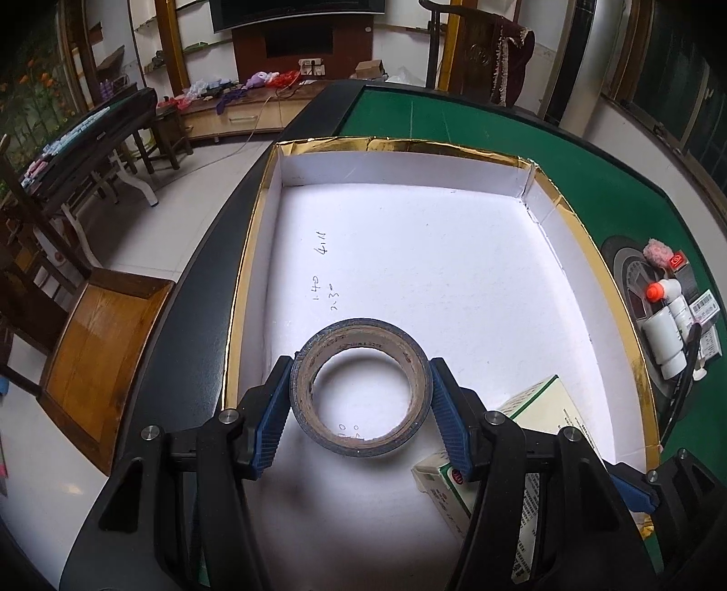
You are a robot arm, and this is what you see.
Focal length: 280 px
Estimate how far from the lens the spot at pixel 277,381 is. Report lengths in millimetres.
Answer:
97 mm
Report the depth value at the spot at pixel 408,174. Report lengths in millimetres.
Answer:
212 mm
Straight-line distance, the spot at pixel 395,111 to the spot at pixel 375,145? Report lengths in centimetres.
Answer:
21 cm
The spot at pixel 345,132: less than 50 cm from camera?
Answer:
Yes
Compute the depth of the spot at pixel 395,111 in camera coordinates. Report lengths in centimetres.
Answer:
34 cm
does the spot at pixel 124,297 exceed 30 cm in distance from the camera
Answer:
Yes
